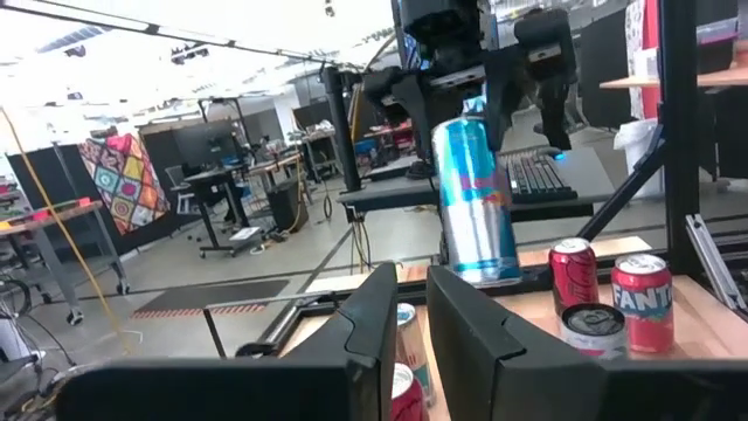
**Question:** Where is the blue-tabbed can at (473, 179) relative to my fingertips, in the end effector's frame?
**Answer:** right 6.6 centimeters; down 2.1 centimeters; forward 19.5 centimeters

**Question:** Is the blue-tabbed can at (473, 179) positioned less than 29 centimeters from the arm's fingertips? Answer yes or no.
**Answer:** yes

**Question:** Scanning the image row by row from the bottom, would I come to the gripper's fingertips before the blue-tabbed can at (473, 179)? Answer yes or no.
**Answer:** yes

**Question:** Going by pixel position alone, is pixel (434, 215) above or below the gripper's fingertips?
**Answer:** above

